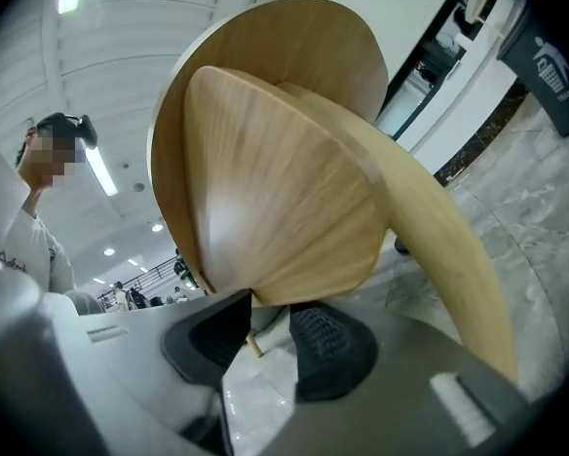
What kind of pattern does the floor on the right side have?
Marble-like veining
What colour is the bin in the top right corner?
Dark grey or black
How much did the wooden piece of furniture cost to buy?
The photo can't tell us what the furniture cost.
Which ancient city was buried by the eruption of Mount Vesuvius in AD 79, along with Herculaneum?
Pompeii
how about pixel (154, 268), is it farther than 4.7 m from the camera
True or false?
true
